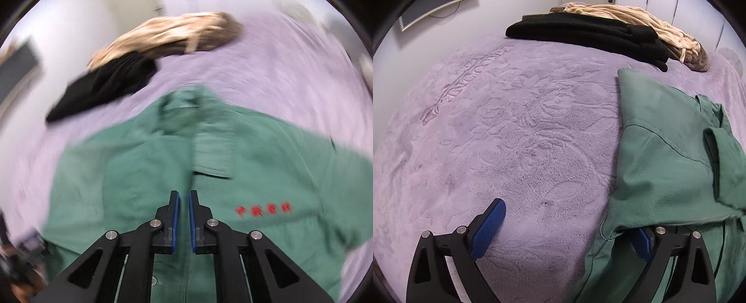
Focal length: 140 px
> Which of the shirt at x=139, y=175 and the collar at x=182, y=105 is at the greater distance from the camera?
the collar
> Give me the depth of pixel x=219, y=82.
0.269 m
> How much extra depth does pixel x=74, y=165 have over pixel x=202, y=193?
0.043 m
> How far away from the viewer does the red lettering at x=271, y=208 sit?
0.121 m
